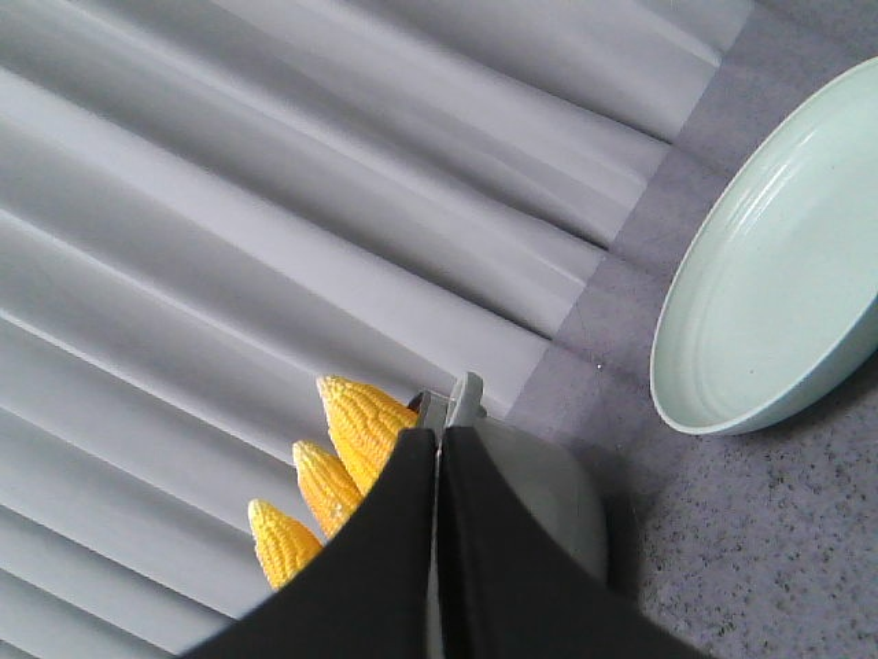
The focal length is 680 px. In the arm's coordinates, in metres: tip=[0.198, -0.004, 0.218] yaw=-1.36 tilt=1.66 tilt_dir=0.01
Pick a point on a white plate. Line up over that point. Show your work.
White plate: at (770, 316)
Where the gripper would land: right of the picture
Gap right in the picture: about 0.068 m (measured in the arm's xy plane; from this camera angle, the point appears left of the landing spot)
Gap up in the picture: about 0.220 m
Picture right, in the arm's axes = (cos(yaw), sin(yaw)) = (cos(-1.36), sin(-1.36)) = (0.209, -0.978)
Picture up, in the arm's axes = (-sin(yaw), cos(yaw)) = (0.978, 0.209)
Move = gap right * picture right + gap up * picture up = 0.068 * (0.209, -0.978) + 0.220 * (0.978, 0.209) = (0.229, -0.021) m
Goal = tip + move = (0.198, -0.004) + (0.229, -0.021) = (0.427, -0.025) m
Distance to move = sqrt(0.229^2 + (-0.021)^2) = 0.230 m
Already lined up (within 0.02 m)? 0.230 >= 0.02, so no
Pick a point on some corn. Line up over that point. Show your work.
Corn: at (364, 418)
Where the gripper would land: right of the picture
Gap right in the picture: about -0.100 m
Gap up in the picture: about 0.318 m
Picture right, in the arm's axes = (cos(yaw), sin(yaw)) = (cos(-1.36), sin(-1.36)) = (0.209, -0.978)
Picture up, in the arm's axes = (-sin(yaw), cos(yaw)) = (0.978, 0.209)
Move = gap right * picture right + gap up * picture up = -0.100 * (0.209, -0.978) + 0.318 * (0.978, 0.209) = (0.290, 0.164) m
Goal = tip + move = (0.198, -0.004) + (0.290, 0.164) = (0.488, 0.160) m
Distance to move = sqrt(0.290^2 + 0.164^2) = 0.333 m
Already lined up (within 0.02 m)? 0.333 >= 0.02, so no
